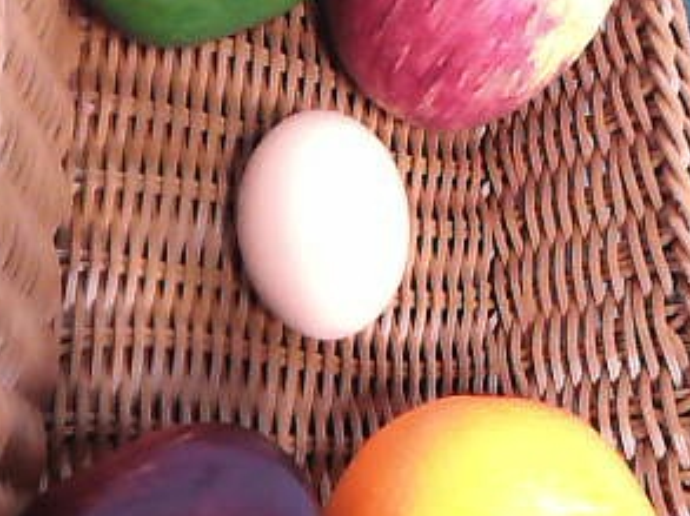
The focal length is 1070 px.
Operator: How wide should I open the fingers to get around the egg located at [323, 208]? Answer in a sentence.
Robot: The real width of the egg located at [323, 208] is roughly 43 mm.
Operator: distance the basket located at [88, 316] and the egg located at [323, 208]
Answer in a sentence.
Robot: As the crow flies, the basket located at [88, 316] to the egg located at [323, 208] is 65 mm.
